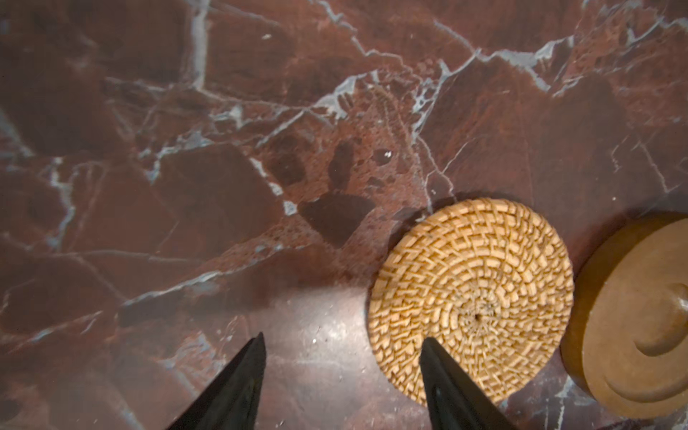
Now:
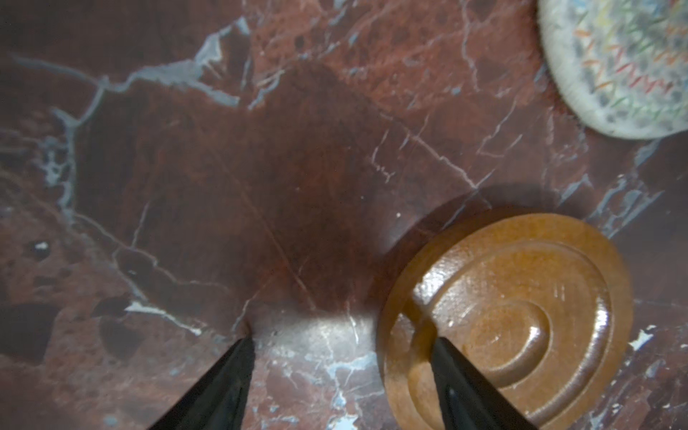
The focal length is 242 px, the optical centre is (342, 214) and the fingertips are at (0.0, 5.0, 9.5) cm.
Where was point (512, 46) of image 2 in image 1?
out of view
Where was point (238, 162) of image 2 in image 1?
[532, 130]
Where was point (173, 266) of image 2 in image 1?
[461, 195]
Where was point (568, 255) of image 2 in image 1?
out of view
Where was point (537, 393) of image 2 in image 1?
[672, 368]
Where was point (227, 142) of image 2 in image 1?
[531, 114]
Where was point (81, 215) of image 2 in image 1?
[421, 139]
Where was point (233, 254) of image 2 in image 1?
[502, 195]
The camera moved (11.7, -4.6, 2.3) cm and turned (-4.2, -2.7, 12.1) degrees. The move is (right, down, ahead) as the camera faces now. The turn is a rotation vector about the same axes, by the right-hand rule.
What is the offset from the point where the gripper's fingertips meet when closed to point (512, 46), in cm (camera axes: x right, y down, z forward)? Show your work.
In image 1: out of view, so can't triangulate
Estimated depth ≈ 8.3 cm
Right of the camera ≈ 5.9 cm
Down from the camera ≈ -5.4 cm
From the fingertips = (right, down, depth) − fingertips = (5.9, -5.4, 8.3) − (0.0, 5.0, 9.5) = (5.9, -10.4, -1.2) cm
Between the fingers? no
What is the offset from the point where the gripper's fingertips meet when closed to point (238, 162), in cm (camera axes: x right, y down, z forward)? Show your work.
In image 1: (532, 130)
Lens distortion: small
With the camera's turn undone = (532, 130) rotated by (4.2, 2.7, -12.1) degrees = (533, 63)
Shift in x = 533 − 238 = 295 px
Pixels from centre = 533 − 342 = 191 px
Depth = (focal length × move right − pixels from centre × move ahead) ÷ shift = (242 × 11.7 − 191 × 2.3) ÷ 295 = (2831.4 − 439.3) ÷ 295 = 2392.1 ÷ 295 = 8.1 cm
Right of the camera = (x − centre x) × depth ÷ focal length = (238 − 342) × 8.1 ÷ 242 = -3.5 cm
Down from the camera = (y − centre y) × depth ÷ focal length = (162 − 214) × 8.1 ÷ 242 = -1.7 cm
From the fingertips = (right, down, depth) − fingertips = (-3.5, -1.7, 8.1) − (0.0, 5.0, 9.5) = (-3.5, -6.7, -1.4) cm
Between the fingers? no
